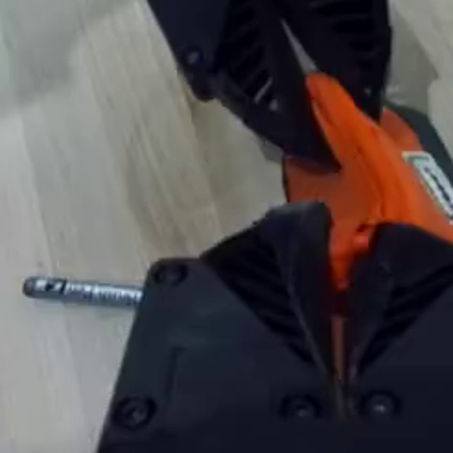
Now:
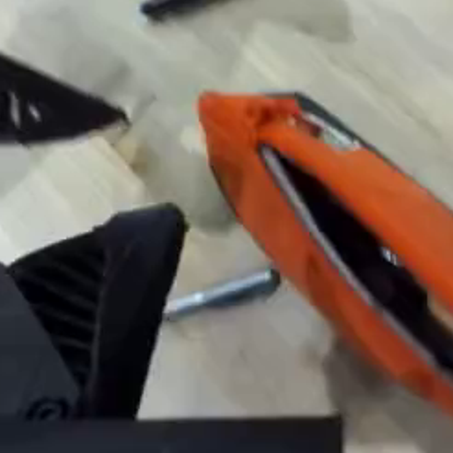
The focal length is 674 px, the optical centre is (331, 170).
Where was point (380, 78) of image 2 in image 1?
out of view
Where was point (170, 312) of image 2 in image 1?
hidden
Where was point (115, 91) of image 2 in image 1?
hidden
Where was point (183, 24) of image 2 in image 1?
out of view
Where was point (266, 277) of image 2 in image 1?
hidden
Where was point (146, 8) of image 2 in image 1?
out of view
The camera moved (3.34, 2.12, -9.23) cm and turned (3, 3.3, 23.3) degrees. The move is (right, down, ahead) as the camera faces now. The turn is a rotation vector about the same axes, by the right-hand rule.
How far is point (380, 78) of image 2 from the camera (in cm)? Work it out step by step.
In image 1: out of view, so can't triangulate
Estimated depth ~ 41.7 cm
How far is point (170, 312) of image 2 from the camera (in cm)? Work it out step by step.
In image 1: hidden, so can't triangulate
Estimated depth ~ 40.4 cm
